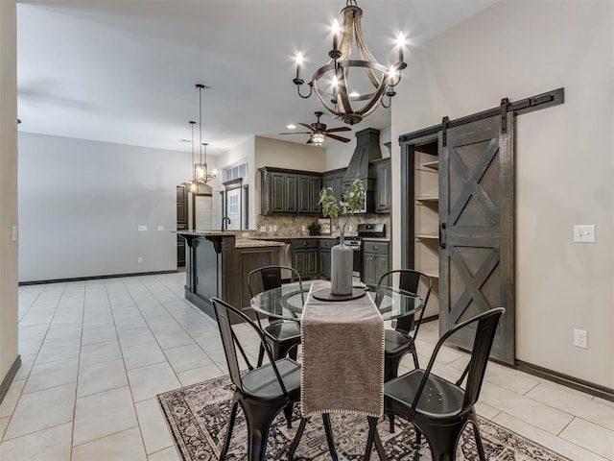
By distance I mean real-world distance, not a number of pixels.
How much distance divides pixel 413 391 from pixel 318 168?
254 inches

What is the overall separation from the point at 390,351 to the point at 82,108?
19.5ft

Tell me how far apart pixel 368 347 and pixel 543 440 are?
1.24 m

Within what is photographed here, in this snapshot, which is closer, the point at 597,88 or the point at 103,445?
the point at 103,445

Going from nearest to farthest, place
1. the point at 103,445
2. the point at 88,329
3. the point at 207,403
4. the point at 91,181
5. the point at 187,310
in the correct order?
the point at 103,445, the point at 207,403, the point at 88,329, the point at 187,310, the point at 91,181

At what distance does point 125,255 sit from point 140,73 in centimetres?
481

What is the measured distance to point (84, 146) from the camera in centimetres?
702

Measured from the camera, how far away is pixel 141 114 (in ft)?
18.1

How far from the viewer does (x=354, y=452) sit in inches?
66.7

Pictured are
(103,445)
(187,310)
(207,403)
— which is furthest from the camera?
(187,310)

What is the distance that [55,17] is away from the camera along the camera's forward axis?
9.66 feet

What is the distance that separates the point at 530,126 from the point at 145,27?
3579 mm

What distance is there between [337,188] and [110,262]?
17.7 ft

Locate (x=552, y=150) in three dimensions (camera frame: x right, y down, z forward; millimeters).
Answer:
(1877, -613, 2451)

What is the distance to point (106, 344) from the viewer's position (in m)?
3.33

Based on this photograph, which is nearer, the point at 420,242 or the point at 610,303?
the point at 610,303

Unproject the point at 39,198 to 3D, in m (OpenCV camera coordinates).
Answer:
(-5.48, -0.66, 6.57)

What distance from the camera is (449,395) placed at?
1.48m

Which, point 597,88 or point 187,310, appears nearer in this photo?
point 597,88

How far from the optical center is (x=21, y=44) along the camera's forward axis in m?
3.39

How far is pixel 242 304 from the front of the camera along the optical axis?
4.15m

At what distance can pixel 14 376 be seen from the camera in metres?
2.55

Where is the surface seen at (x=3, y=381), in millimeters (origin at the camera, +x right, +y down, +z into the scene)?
(-2181, 1085, 2299)
